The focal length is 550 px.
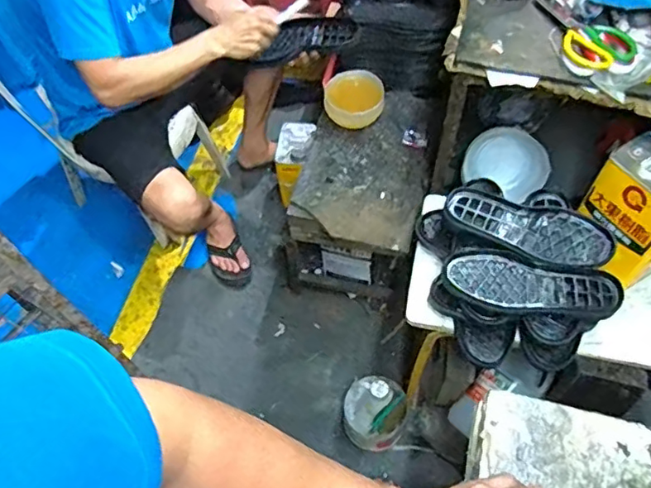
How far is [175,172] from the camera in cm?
123.2

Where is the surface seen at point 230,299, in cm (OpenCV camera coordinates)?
(-26.9, 15.9, 154.3)

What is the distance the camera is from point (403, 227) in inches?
47.86

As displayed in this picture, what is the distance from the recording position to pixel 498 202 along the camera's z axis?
981 mm

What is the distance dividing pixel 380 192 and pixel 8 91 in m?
0.971

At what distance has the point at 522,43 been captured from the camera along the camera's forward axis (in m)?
0.938

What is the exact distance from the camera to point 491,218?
3.150 ft

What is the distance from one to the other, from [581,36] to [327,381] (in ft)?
3.116

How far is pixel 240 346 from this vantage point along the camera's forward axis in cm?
149.0

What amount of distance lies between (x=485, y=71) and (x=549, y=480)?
62.0cm

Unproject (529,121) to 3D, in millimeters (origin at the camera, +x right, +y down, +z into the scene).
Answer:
(437, -261, 1201)

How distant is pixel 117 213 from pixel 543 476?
147.1 centimetres

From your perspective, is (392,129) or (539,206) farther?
(392,129)

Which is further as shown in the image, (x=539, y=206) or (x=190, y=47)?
(x=190, y=47)

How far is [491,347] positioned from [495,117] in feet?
1.758

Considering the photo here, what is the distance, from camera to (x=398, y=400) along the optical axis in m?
1.269

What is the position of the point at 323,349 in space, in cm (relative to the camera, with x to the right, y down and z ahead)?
(-0.7, 29.0, 149.0)

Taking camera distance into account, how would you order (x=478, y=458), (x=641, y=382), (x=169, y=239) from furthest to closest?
(x=169, y=239), (x=641, y=382), (x=478, y=458)

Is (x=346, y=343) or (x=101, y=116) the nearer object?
(x=101, y=116)

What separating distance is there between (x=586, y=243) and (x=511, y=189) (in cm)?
23.8

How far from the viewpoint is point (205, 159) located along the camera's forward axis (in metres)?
1.805

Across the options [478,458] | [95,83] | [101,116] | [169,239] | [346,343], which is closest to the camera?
[478,458]

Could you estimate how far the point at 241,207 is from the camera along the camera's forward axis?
171.5 cm
